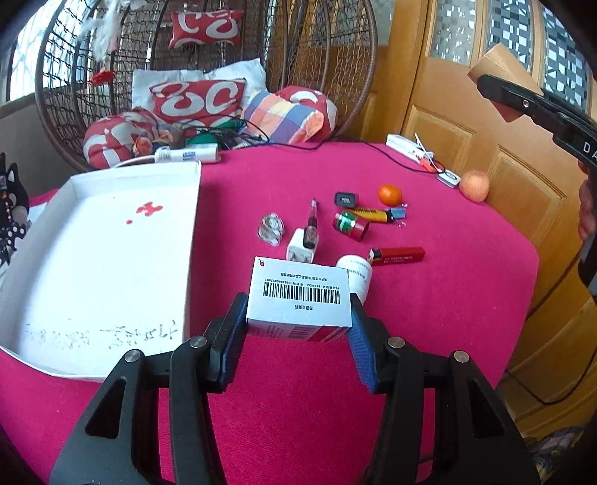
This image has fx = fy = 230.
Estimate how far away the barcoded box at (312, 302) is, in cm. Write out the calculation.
Actual size ≈ 4.6 cm
Opposite edges: (249, 295), (350, 307)
Apparent size = √((350 - 249)² + (307 - 295)²) = 102 px
Distance = focal length · actual size / apparent size = 230 · 4.6 / 102 = 10.4 cm
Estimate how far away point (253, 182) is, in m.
0.357
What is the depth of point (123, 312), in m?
0.157
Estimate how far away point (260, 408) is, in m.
0.130
